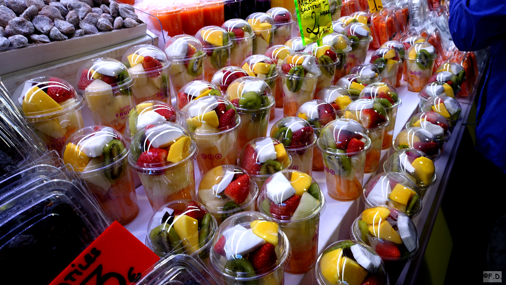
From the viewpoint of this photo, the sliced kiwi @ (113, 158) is 53.6 centimetres away.
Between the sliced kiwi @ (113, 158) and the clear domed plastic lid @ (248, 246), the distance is 22.8 centimetres.
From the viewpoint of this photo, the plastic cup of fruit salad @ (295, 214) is 50.5 centimetres away.
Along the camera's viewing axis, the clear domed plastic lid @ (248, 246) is 43.6 centimetres out.
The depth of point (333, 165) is 65.9 centimetres.
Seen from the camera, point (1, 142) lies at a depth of 48.2 centimetres.
